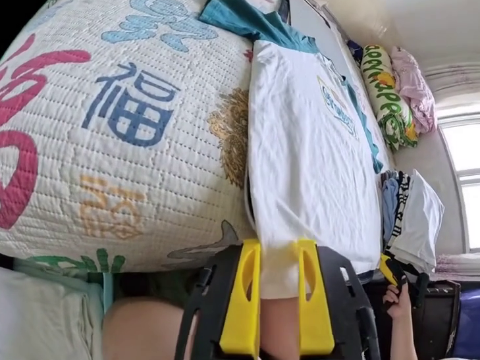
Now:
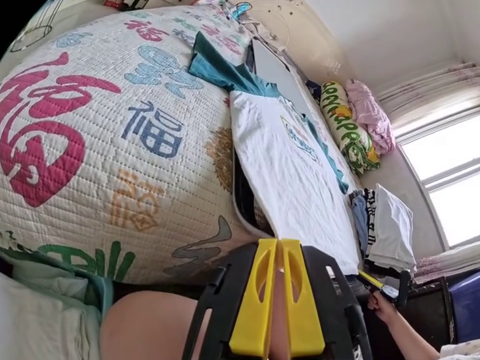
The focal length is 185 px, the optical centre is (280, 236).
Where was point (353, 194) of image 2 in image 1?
[386, 175]
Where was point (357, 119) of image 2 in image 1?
[400, 90]
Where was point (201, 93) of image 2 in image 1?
[213, 44]
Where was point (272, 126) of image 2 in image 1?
[305, 88]
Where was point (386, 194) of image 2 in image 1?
[422, 183]
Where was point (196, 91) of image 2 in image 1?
[206, 41]
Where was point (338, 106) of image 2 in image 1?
[380, 72]
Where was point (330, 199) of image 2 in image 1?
[362, 182]
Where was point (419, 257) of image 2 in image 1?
[439, 253]
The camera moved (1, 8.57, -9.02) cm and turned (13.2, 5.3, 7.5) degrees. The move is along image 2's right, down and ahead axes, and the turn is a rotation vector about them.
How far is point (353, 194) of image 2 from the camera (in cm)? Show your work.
Match in image 1: (386, 175)
Lens distortion: too large to triangulate
Depth by eye ≈ 131.8 cm
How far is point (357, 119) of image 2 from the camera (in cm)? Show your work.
Match in image 1: (400, 90)
Lens distortion: too large to triangulate
Depth by eye ≈ 190.6 cm
